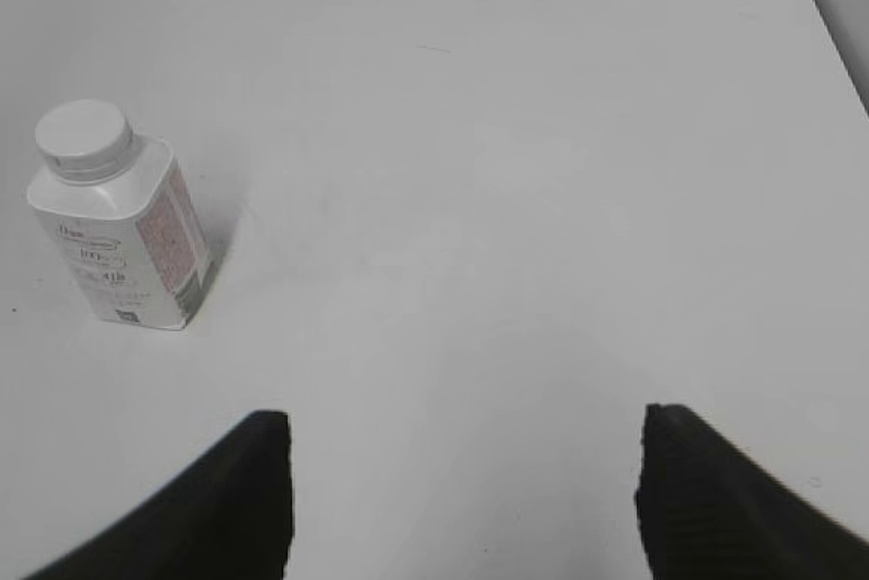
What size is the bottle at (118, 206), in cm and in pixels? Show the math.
Physical size ≈ 12.7 cm
Edge pixels: (58, 106), (188, 322)
Size in the image = √((188 − 58)² + (322 − 106)²) = 252 px
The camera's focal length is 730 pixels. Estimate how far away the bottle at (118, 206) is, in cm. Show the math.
Depth = focal length × physical size ÷ size in the image = 730 × 12.7 ÷ 252 = 36.8 cm
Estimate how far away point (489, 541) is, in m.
0.354
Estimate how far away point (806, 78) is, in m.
0.575
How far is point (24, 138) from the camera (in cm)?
49.5
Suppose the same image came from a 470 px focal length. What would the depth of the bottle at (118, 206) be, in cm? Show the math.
Depth = focal length × physical size ÷ size in the image = 470 × 12.7 ÷ 252 = 23.7 cm
